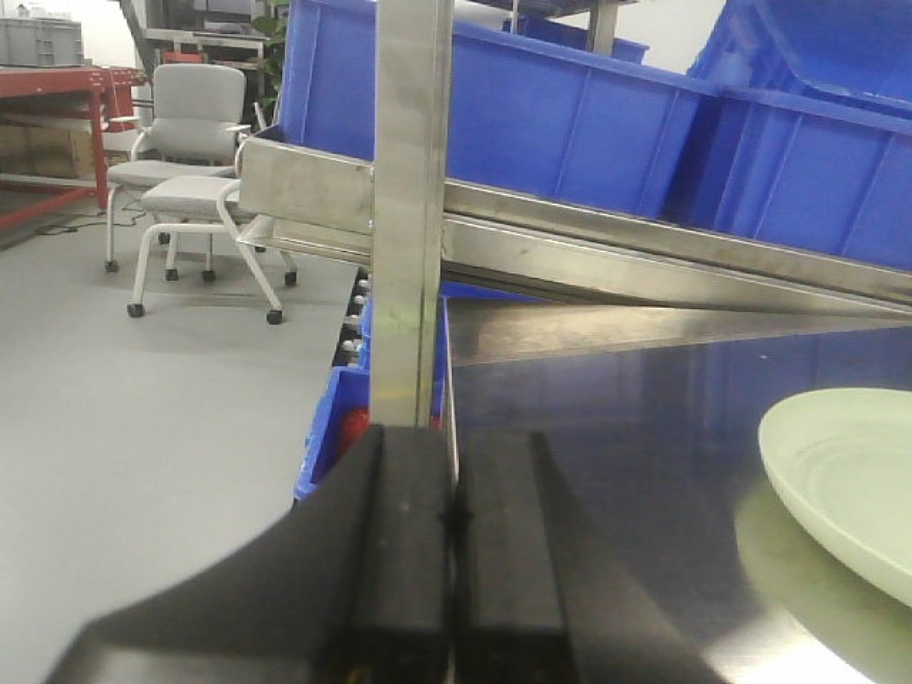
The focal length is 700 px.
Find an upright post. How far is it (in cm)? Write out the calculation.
Pixel: (411, 214)
Endpoints: (373, 211), (442, 213)
Size in the image = √((442 − 373)² + (213 − 211)²) = 69 px
Physical size ≈ 6.1 cm
Depth = focal length × physical size ÷ size in the image = 700 × 6.1 ÷ 69 = 61.9 cm
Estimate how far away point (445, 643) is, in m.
0.073
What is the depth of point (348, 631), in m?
0.068
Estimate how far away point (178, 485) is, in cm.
150.2
